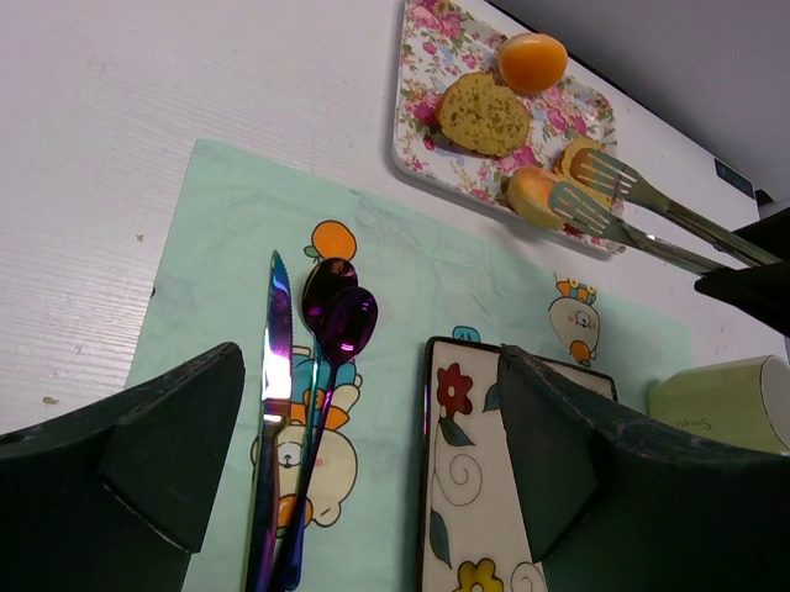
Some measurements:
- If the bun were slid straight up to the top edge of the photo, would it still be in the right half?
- Yes
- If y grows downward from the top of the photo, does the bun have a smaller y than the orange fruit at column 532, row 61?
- No
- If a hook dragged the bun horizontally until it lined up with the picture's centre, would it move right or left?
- Left
